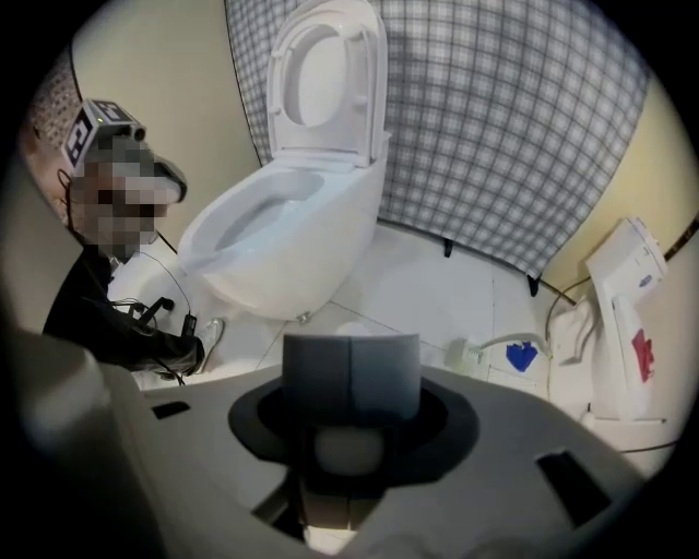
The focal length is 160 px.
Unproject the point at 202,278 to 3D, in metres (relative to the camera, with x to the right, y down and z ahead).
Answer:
(-0.266, 0.002, 0.237)

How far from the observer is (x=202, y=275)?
0.23m

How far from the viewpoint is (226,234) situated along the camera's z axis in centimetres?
40.4

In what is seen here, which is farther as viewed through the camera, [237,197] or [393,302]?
[393,302]

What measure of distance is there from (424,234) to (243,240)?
872 millimetres

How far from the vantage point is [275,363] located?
530mm

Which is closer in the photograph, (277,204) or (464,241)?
(277,204)

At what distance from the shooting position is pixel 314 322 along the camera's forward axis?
61.5 centimetres

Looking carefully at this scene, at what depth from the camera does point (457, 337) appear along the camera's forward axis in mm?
551

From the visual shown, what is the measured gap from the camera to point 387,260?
2.525 feet

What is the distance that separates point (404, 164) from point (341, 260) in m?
0.49

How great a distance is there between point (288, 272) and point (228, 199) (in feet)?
0.98

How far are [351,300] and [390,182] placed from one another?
56.7 cm

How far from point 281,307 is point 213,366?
481 mm

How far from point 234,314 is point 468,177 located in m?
1.13

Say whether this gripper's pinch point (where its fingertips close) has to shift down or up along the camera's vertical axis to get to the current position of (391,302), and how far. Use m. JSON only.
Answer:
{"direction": "down", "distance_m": 0.050}

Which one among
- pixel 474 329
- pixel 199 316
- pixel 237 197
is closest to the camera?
pixel 237 197

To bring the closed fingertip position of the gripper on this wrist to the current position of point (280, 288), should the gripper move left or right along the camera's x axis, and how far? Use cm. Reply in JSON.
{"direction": "left", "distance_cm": 15.0}

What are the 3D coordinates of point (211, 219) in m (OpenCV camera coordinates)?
(-0.362, -0.150, 0.340)

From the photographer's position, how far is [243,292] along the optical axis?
293 mm

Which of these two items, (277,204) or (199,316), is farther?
(199,316)

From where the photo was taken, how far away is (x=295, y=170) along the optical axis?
445 millimetres

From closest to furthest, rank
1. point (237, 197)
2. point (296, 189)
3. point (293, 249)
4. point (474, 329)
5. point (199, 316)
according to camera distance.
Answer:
point (293, 249) → point (237, 197) → point (296, 189) → point (474, 329) → point (199, 316)

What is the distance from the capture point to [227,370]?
507mm

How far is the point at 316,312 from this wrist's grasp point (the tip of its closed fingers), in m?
0.55

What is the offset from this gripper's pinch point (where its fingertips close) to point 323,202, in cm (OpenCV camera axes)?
(-4.8, -20.7, 21.1)

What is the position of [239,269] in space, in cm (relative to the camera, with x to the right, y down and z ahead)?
(-18.6, -1.4, 24.5)
